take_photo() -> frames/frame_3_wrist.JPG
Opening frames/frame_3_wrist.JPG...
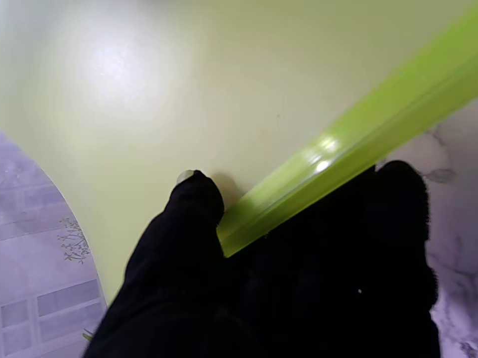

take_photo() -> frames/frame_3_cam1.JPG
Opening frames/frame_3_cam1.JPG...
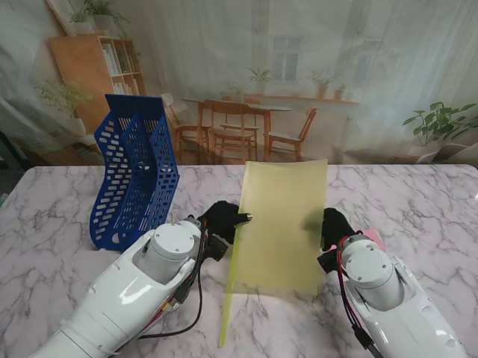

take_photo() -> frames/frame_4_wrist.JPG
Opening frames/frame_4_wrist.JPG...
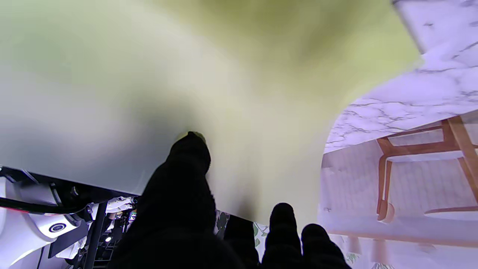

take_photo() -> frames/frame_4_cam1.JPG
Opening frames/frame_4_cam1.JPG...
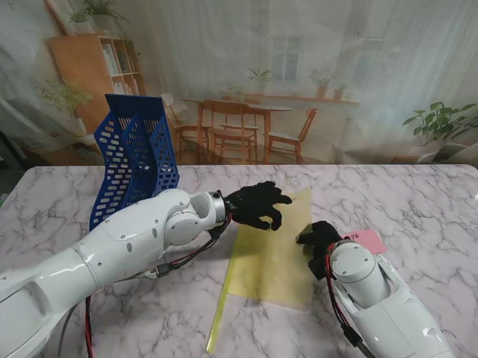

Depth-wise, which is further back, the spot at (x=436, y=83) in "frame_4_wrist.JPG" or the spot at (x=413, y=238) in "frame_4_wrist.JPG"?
spot at (x=413, y=238) in "frame_4_wrist.JPG"
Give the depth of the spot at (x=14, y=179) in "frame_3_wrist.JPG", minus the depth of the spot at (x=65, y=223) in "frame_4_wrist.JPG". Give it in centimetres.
39
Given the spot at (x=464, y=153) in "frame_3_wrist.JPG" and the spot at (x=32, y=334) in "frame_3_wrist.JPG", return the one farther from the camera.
spot at (x=32, y=334) in "frame_3_wrist.JPG"
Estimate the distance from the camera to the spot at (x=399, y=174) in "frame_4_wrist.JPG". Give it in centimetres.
47
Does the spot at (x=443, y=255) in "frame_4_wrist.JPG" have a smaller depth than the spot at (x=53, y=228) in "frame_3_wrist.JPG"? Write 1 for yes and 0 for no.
1
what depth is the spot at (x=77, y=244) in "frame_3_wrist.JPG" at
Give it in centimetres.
55
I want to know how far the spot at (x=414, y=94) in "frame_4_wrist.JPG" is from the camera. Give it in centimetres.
24
